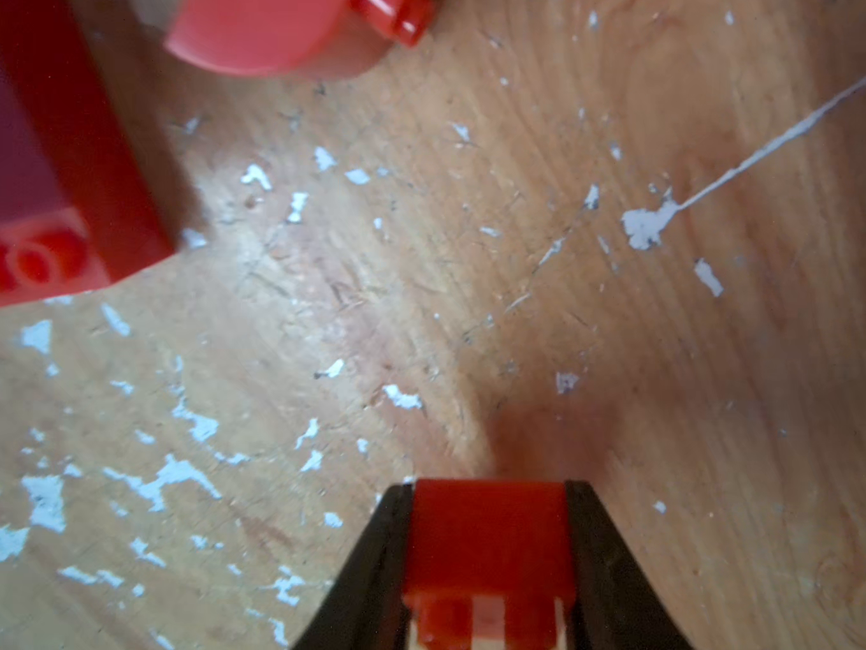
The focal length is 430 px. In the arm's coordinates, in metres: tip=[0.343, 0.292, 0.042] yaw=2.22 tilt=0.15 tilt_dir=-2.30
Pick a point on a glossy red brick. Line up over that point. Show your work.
Glossy red brick: at (490, 539)
Where the gripper would land: (492, 506)
Offset right in the image ≈ 0.001 m
Offset up in the image ≈ 0.009 m (as if seen from straight overhead; perspective puts the point's pixel below the landing spot)
Image right, in the arm's axes = (cos(yaw), sin(yaw)) = (cos(2.22), sin(2.22)) = (-0.605, 0.797)
Image up, in the arm's axes = (-sin(yaw), cos(yaw)) = (-0.797, -0.605)
Move = offset right · image right + offset up · image up = 0.001 · (-0.605, 0.797) + 0.009 · (-0.797, -0.605) = (-0.008, -0.005) m
New position = tip + move = (0.343, 0.292) + (-0.008, -0.005) = (0.335, 0.287) m
Distance to move = √((-0.008)² + (-0.005)²) = 0.009 m
Lined up to begin with (within 0.02 m)? 0.009 < 0.02, so yes
